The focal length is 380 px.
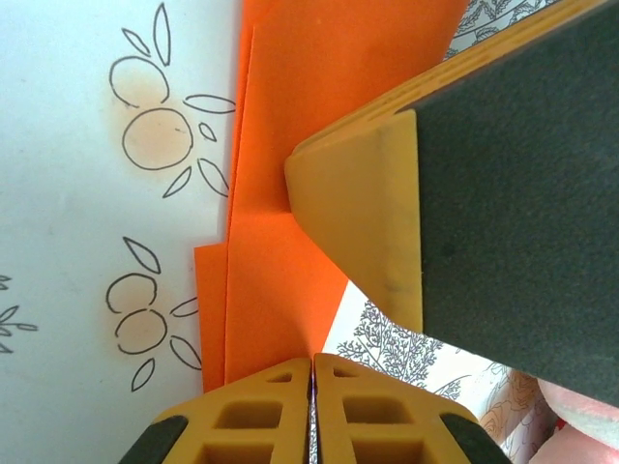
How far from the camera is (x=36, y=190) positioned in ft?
0.199

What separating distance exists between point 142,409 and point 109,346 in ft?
0.052

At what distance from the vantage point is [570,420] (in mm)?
155

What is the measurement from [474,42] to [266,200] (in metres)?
0.090

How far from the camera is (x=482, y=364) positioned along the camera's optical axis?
0.156m

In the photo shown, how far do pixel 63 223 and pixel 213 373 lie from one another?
0.043 meters

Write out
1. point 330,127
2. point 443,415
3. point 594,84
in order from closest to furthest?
point 594,84 < point 443,415 < point 330,127

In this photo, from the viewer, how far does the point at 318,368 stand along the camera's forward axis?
0.268ft

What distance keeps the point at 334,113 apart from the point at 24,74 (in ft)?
0.194

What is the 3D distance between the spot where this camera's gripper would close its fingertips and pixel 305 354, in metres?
0.005

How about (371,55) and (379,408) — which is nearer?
(379,408)

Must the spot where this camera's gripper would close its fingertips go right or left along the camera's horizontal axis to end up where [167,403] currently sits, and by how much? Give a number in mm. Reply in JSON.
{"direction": "left", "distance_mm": 31}

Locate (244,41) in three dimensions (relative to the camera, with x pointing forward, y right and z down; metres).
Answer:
(0.076, -0.012, -0.039)

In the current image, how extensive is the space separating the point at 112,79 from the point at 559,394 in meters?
0.186

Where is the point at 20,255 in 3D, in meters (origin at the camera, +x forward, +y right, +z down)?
(0.061, -0.046, 0.004)

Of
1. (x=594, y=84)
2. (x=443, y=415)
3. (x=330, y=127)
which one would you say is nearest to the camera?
(x=594, y=84)

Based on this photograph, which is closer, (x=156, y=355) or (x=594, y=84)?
(x=594, y=84)

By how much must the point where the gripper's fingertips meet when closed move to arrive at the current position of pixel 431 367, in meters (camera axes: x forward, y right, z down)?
(0.041, 0.043, 0.013)

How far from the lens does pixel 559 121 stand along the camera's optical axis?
43 millimetres

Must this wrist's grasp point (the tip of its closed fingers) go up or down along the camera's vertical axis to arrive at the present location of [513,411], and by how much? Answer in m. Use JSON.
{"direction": "down", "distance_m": 0.051}

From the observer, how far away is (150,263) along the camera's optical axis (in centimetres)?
7.3

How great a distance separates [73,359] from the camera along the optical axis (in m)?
0.068

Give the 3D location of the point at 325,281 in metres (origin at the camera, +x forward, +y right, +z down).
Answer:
(0.096, 0.005, 0.013)

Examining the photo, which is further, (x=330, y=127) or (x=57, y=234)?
(x=330, y=127)

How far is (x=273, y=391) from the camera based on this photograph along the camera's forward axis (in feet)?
0.236

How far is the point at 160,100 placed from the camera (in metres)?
0.069

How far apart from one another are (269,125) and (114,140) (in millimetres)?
31
